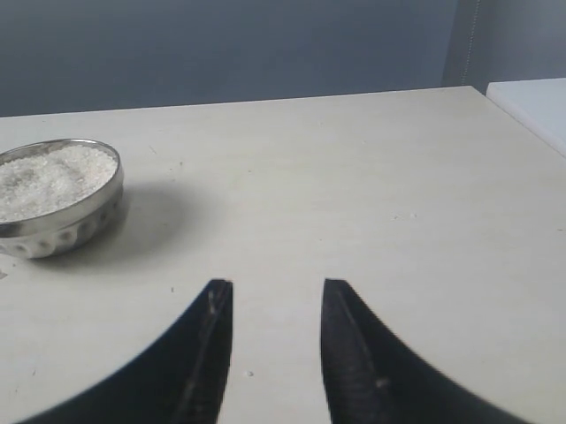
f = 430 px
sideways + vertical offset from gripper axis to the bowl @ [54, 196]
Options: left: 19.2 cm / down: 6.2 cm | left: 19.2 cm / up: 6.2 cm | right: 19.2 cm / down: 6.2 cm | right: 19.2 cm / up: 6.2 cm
left: 19.2 cm / down: 6.2 cm
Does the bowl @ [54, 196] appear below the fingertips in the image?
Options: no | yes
no
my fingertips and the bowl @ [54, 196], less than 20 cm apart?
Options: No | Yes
No
